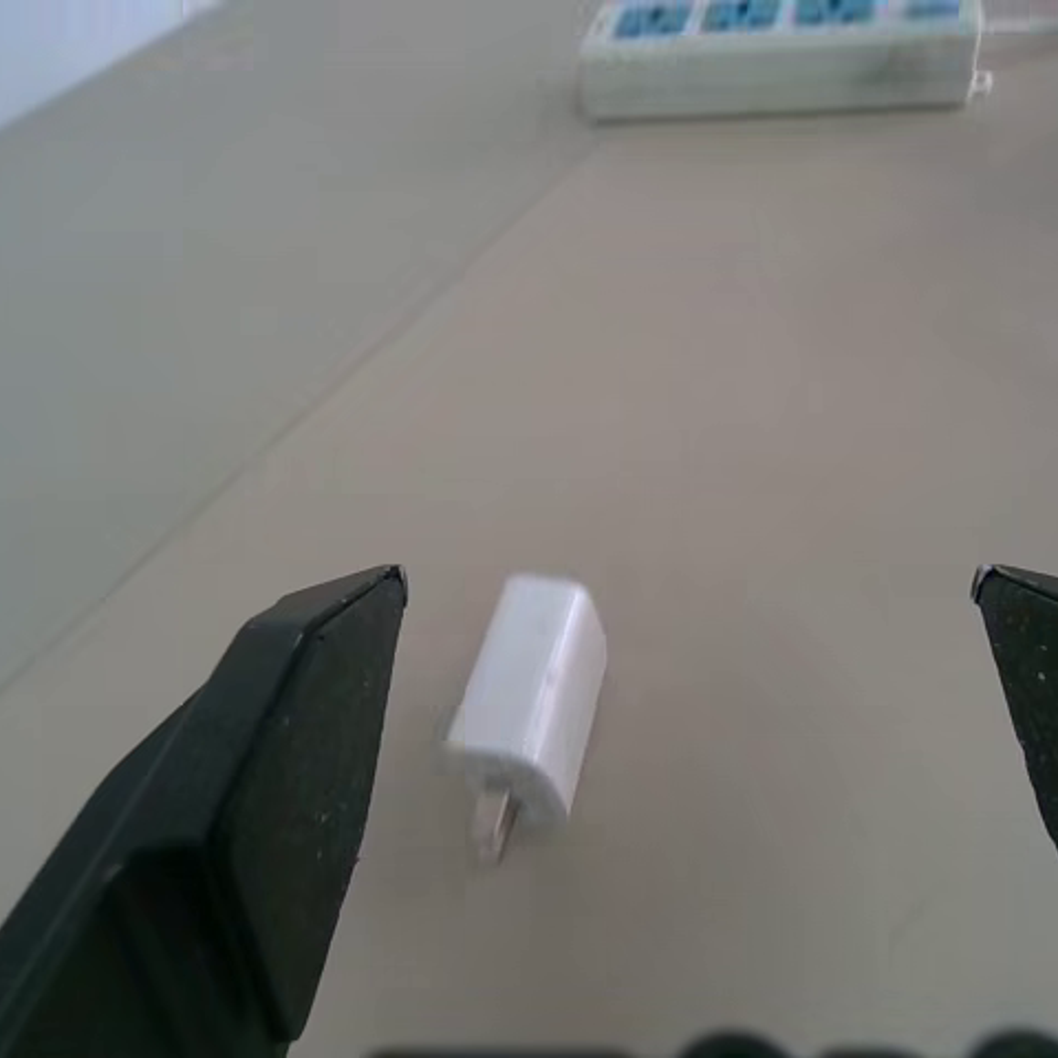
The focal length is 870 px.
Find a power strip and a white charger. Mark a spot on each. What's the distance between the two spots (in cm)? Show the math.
Power strip: at (657, 56), depth ≈ 39.2 cm
White charger: at (521, 728), depth ≈ 18.0 cm
Difference across the image ≈ 26.1 cm
Depth difference = 39.2 - 18.0 = 21.2 cm
Total distance = √(difference across the image² + depth difference²) = √(26.1² + 21.2²) = 33.6 cm
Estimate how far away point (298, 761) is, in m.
0.07
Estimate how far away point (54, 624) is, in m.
0.27
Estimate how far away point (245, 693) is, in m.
0.07
